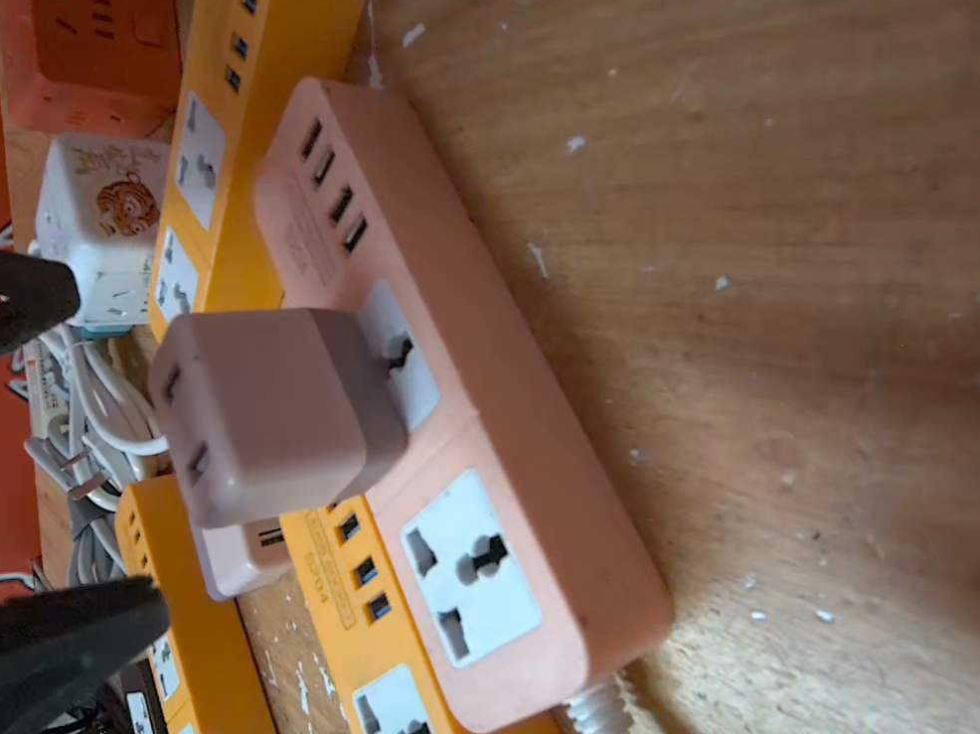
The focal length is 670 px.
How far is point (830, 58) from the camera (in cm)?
11.3
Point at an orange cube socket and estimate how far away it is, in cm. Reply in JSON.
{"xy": [83, 4], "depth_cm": 28.1}
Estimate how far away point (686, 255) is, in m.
0.136
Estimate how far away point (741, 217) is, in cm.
12.7
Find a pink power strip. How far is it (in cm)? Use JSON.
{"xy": [527, 575], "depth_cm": 13.6}
